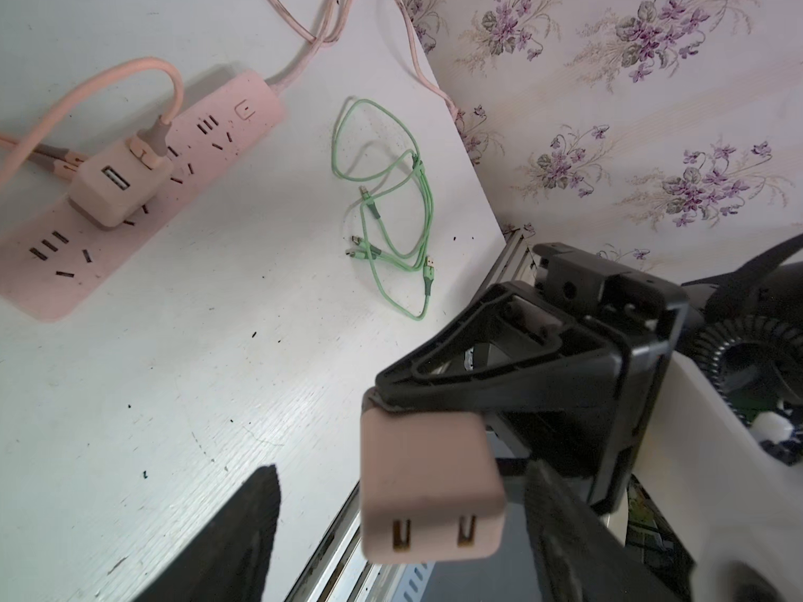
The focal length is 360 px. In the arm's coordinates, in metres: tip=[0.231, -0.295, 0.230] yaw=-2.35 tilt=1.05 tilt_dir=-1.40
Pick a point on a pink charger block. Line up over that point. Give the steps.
Pink charger block: pixel (429, 490)
Spot straight below the gripper: (368, 474)
Gap right in the image ≈ 0.010 m
Gap up in the image ≈ -0.003 m
Image right, in the arm's axes = (cos(yaw), sin(yaw)) = (cos(-2.35), sin(-2.35)) = (-0.703, -0.711)
Image up, in the arm's axes = (-sin(yaw), cos(yaw)) = (0.711, -0.703)
Move = gap right · image right + gap up · image up = 0.010 · (-0.703, -0.711) + (-0.003) · (0.711, -0.703) = (-0.009, -0.005) m
New position = tip + move = (0.231, -0.295) + (-0.009, -0.005) = (0.222, -0.300) m
Distance to move = √((-0.009)² + (-0.005)²) = 0.010 m
Already lined up (within 0.02 m)? 0.010 < 0.02, so yes
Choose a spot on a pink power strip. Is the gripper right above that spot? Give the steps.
Pink power strip: pixel (41, 281)
Spot straight below the gripper: (368, 474)
Gap right in the image ≈ -0.082 m
Gap up in the image ≈ 0.078 m
Image right, in the arm's axes = (cos(yaw), sin(yaw)) = (cos(-2.35), sin(-2.35)) = (-0.703, -0.711)
Image up, in the arm's axes = (-sin(yaw), cos(yaw)) = (0.711, -0.703)
Move = gap right · image right + gap up · image up = -0.082 · (-0.703, -0.711) + 0.078 · (0.711, -0.703) = (0.113, 0.003) m
New position = tip + move = (0.231, -0.295) + (0.113, 0.003) = (0.344, -0.292) m
Distance to move = √(0.113² + 0.003²) = 0.113 m
Lined up (within 0.02 m)? 0.113 ≥ 0.02, so no
